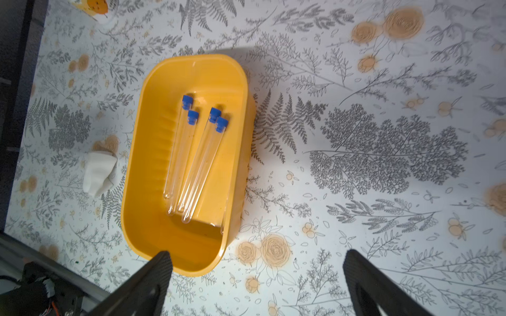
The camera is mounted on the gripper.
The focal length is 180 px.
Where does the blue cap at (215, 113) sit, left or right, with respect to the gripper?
For the blue cap at (215, 113), it's left.
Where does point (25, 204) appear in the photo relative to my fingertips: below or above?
In the photo, point (25, 204) is above the fingertips.
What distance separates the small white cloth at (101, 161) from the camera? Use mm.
Around 361 millimetres.
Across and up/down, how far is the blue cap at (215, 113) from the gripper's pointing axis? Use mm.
The in-plane displacement from the gripper axis to the blue cap at (215, 113) amounts to 63 millimetres left and 26 millimetres up.
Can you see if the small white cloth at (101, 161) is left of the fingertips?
yes
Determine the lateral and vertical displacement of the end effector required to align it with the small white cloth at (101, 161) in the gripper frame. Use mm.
The gripper should go 319 millimetres left and 77 millimetres down.
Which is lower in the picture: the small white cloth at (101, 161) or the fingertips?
The fingertips are lower in the picture.
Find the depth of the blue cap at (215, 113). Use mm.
That's 269 millimetres.
